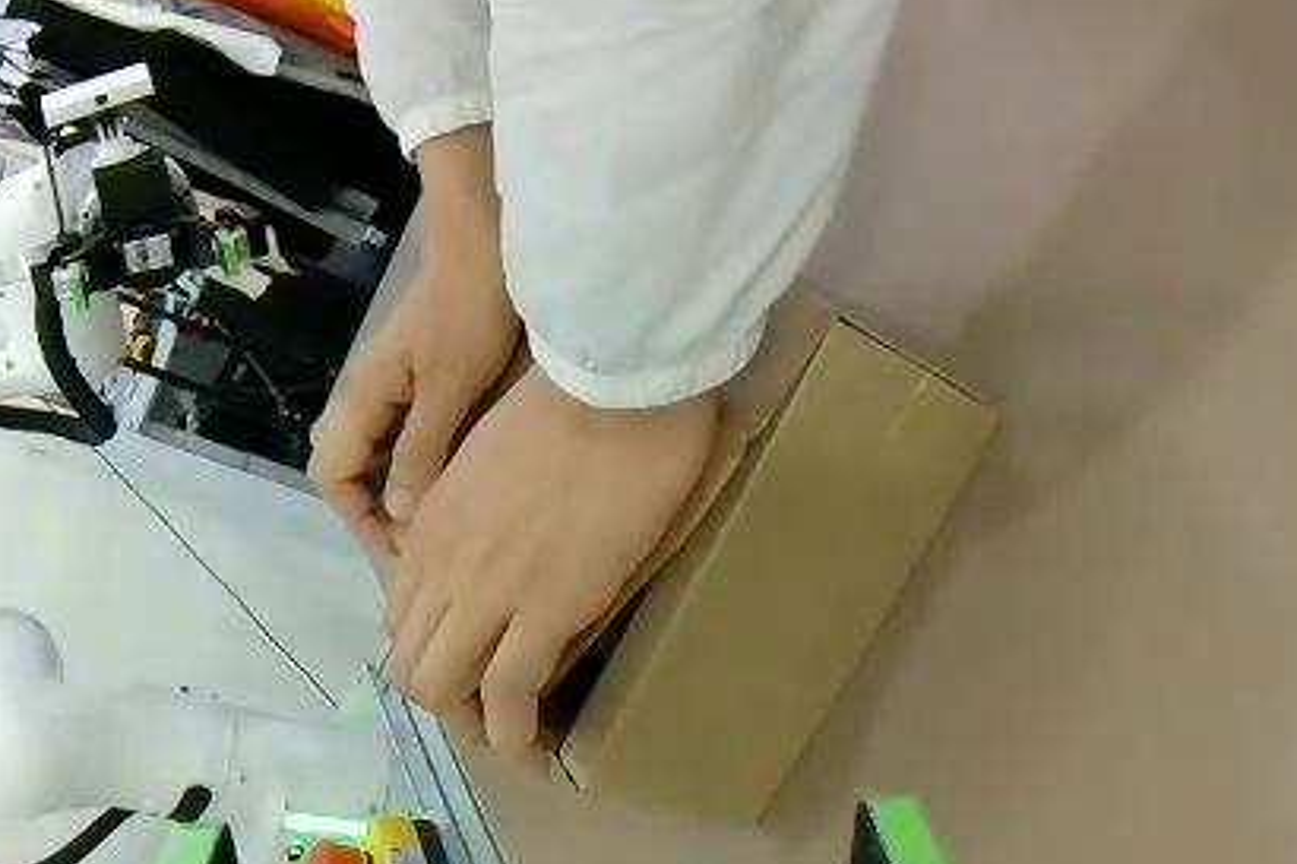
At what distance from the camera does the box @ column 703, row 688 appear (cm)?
38.4 centimetres or so.
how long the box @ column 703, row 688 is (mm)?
Around 178 millimetres, longest side.
